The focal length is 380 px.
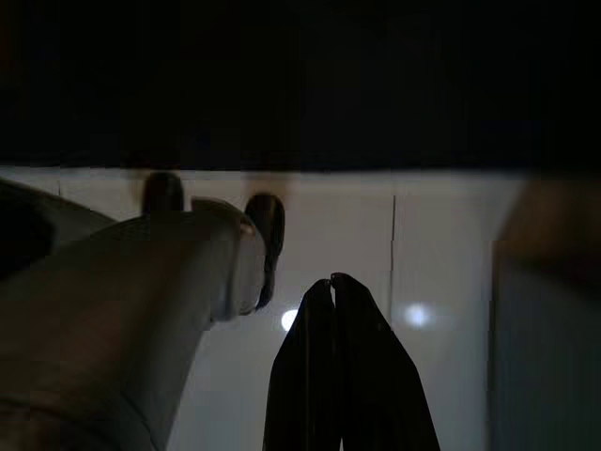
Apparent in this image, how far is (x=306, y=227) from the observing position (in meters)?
0.622

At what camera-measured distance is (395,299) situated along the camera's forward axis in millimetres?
629

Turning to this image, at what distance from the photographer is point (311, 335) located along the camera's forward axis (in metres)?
0.079

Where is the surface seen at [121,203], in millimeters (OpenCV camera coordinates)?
(-298, -29, 632)

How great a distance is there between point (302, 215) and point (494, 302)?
1.124 feet

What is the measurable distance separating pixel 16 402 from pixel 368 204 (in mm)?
548

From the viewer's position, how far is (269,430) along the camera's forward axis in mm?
64

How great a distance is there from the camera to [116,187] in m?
0.627

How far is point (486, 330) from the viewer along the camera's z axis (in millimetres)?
625

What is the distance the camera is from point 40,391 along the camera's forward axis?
4.26 inches

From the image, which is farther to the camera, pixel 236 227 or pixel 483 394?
pixel 483 394

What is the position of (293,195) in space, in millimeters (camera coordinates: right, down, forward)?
(-12, -41, 615)

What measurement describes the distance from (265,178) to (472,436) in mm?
553

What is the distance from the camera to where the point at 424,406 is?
67mm

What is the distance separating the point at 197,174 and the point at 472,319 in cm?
50.9

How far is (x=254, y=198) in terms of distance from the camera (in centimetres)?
61.1

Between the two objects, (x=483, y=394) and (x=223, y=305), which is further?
(x=483, y=394)

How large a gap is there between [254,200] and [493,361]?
1.542ft

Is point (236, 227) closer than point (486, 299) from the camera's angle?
Yes

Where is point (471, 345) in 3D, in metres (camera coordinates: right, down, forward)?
(0.283, 0.206, 0.628)

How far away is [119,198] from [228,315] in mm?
418
